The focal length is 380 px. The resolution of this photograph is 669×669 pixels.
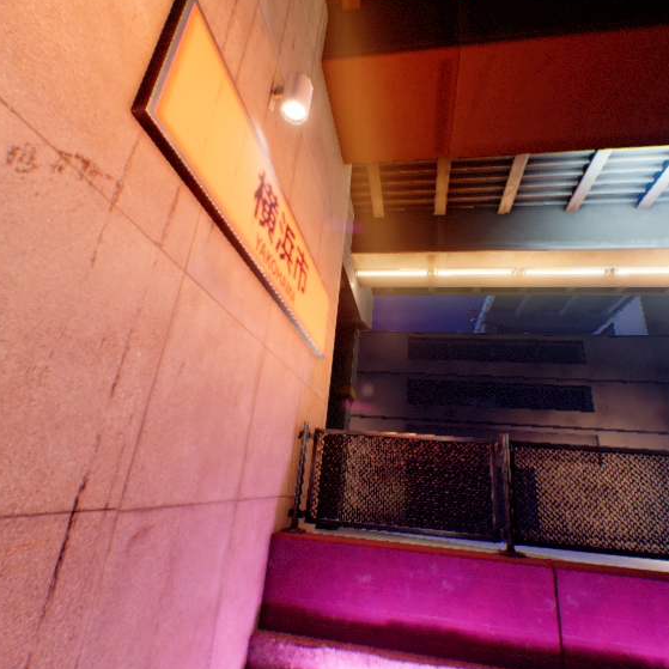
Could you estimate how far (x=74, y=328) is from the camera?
185 cm

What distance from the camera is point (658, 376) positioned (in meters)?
22.5

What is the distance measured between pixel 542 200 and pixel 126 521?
38.7 feet

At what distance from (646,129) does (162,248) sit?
324 inches

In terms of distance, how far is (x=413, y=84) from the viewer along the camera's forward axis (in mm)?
6161

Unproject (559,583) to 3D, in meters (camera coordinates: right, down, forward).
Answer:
(2.21, 2.43, 3.68)

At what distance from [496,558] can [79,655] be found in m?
3.56

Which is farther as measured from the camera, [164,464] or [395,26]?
[395,26]

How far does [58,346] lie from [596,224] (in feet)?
39.3

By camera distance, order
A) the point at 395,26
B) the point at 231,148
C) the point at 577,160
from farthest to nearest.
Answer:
1. the point at 577,160
2. the point at 395,26
3. the point at 231,148

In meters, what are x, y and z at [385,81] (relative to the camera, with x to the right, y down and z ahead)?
(0.85, -4.14, 6.18)

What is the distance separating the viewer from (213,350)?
307cm

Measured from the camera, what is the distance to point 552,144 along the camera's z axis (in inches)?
271

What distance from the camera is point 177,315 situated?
2.61 m

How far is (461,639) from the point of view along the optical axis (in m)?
3.69

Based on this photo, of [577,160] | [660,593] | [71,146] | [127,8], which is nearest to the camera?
[71,146]

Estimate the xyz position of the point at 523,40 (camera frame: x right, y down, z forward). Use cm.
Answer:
(276, -430, 540)

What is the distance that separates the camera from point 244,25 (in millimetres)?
3453

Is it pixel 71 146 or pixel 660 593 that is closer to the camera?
pixel 71 146

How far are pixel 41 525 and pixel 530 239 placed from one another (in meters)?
11.2

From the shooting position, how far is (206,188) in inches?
108

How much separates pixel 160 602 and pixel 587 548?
435 cm
